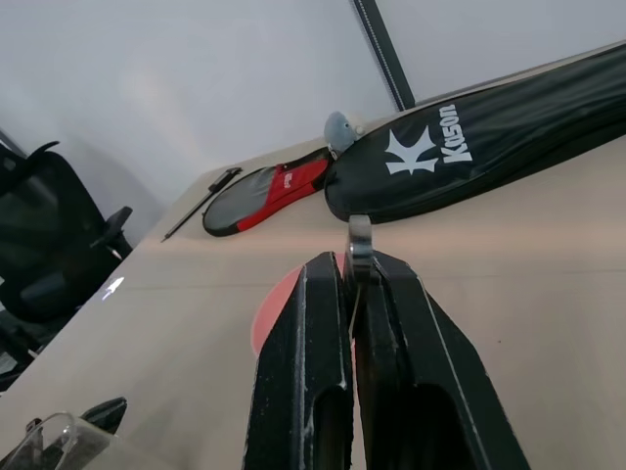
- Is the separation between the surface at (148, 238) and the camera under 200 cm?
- yes
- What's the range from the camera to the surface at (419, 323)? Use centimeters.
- Somewhere near 6.5 cm.
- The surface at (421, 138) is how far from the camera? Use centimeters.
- It's about 52.4 cm away.
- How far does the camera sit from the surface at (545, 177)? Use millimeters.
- I'd estimate 396 mm.
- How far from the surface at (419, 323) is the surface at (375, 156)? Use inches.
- That's roughly 20.3 in.
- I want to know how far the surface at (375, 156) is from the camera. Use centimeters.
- It's roughly 55.7 cm from the lens.
